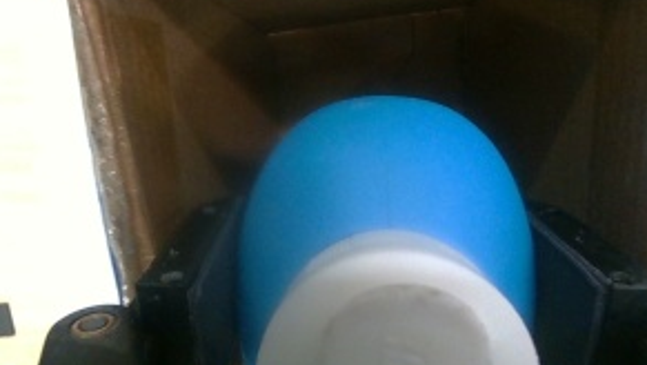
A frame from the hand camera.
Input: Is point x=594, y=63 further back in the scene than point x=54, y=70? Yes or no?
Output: no
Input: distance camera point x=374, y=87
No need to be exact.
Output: 246 millimetres
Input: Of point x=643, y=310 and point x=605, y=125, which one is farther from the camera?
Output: point x=605, y=125
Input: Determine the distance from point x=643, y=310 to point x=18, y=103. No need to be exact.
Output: 311 millimetres
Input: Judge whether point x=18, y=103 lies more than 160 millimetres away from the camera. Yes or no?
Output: yes
